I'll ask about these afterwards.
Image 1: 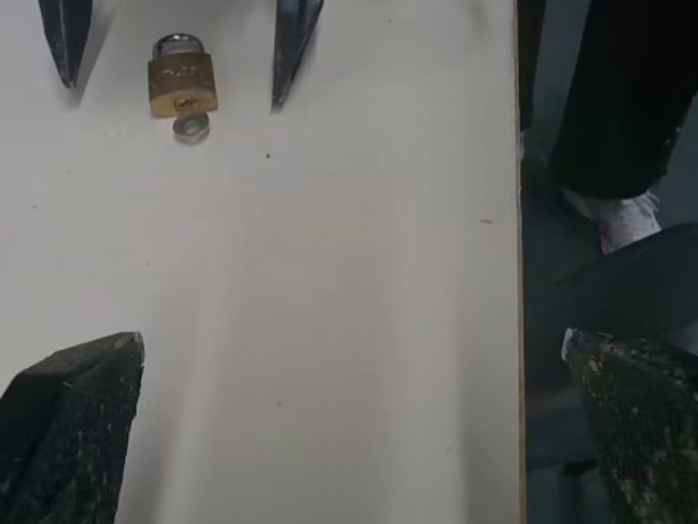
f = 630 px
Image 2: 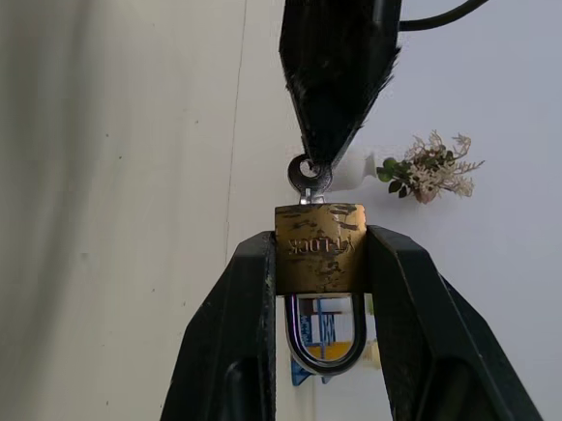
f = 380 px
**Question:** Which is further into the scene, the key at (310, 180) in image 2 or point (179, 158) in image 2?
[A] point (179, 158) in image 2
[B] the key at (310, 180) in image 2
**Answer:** [A]

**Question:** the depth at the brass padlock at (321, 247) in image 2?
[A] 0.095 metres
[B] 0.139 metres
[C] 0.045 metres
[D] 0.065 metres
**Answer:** [A]

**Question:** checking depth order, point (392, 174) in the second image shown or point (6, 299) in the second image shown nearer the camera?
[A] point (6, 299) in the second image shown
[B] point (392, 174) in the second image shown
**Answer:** [A]

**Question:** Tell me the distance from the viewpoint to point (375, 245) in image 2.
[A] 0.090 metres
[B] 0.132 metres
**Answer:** [A]

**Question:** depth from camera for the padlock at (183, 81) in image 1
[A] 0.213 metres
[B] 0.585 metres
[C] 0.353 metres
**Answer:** [A]

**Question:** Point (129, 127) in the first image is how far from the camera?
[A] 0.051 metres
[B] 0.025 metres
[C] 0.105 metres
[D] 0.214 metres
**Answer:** [D]

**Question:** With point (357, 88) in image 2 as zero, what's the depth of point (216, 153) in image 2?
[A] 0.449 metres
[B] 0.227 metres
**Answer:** [B]

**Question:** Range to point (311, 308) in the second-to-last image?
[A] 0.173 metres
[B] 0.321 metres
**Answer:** [A]

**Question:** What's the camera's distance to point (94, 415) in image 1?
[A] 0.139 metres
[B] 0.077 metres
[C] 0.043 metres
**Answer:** [B]

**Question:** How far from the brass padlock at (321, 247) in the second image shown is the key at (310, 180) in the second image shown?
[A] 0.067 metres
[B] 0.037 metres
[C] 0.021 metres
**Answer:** [C]

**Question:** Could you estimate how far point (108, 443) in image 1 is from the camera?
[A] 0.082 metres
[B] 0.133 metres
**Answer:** [A]

